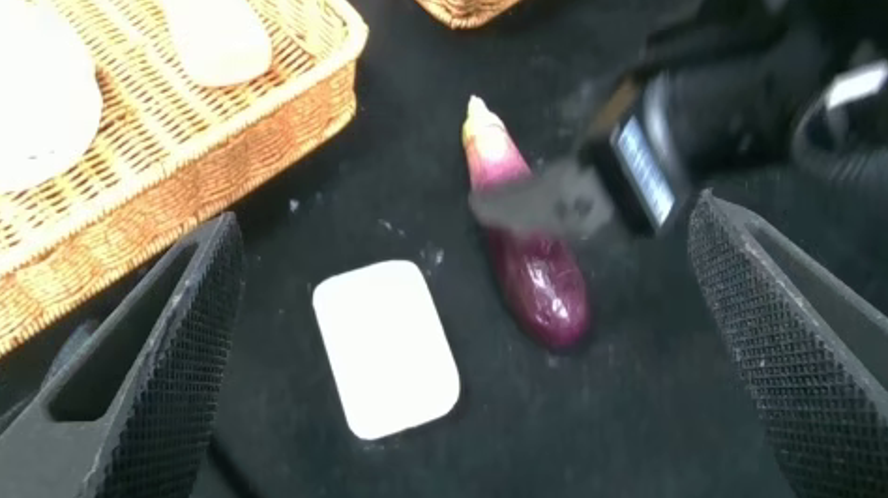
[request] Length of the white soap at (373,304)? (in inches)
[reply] 3.3 inches.
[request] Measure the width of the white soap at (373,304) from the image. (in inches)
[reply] 2.3 inches.
